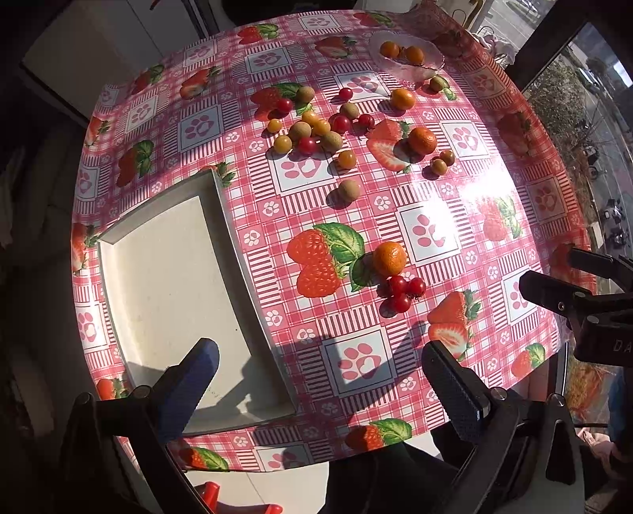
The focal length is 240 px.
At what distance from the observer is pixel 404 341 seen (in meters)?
0.263

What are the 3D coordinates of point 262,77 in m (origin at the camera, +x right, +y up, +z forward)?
(-0.092, 0.312, 0.298)

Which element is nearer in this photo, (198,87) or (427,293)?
(427,293)

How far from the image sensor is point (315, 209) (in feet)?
0.909

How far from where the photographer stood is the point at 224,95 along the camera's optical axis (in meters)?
0.294

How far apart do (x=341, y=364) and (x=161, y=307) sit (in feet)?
0.776

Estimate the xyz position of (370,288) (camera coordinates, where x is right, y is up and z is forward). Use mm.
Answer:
(58, -21, 269)

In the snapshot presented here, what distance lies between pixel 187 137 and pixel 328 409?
0.420 meters

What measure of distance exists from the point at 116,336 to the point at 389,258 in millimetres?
355

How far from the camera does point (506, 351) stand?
0.257 m

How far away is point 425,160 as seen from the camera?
0.283m

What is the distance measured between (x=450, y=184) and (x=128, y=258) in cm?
46.0

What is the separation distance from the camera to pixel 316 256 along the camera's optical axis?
272mm

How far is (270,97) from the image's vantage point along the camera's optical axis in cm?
29.3

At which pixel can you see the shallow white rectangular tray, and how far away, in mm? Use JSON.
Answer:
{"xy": [166, 276], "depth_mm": 270}

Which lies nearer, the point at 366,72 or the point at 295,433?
the point at 295,433

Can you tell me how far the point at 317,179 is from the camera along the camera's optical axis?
0.921ft
